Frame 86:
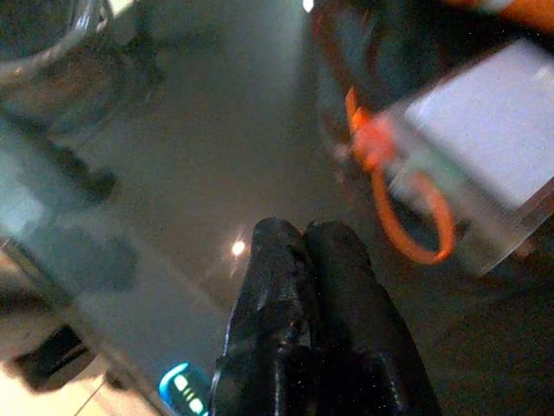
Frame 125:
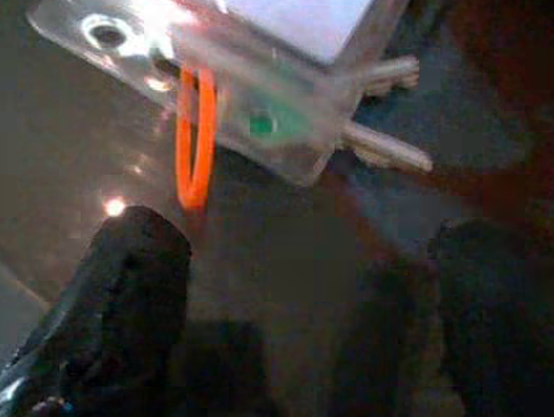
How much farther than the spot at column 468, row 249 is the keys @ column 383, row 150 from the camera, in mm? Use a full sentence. In this image, the keys @ column 383, row 150 are behind the spot at column 468, row 249 by roughly 43 mm.
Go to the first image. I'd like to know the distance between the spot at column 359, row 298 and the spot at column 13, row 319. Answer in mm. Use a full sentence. The spot at column 359, row 298 and the spot at column 13, row 319 are 329 mm apart.
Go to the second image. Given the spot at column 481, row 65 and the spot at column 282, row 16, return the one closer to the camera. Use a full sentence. Of the two, the spot at column 481, row 65 and the spot at column 282, row 16, the one nearest the camera is the spot at column 282, row 16.
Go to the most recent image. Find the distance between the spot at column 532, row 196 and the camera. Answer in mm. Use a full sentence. The spot at column 532, row 196 lies at roughly 142 mm from the camera.
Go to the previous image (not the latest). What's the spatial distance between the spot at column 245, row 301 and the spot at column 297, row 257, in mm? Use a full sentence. A straight line from the spot at column 245, row 301 to the spot at column 297, row 257 would be 13 mm long.
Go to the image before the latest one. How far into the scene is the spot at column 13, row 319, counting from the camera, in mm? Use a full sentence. The camera depth at the spot at column 13, row 319 is 286 mm.
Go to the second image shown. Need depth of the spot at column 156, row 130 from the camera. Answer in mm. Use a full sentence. The camera is separated from the spot at column 156, row 130 by 134 mm.
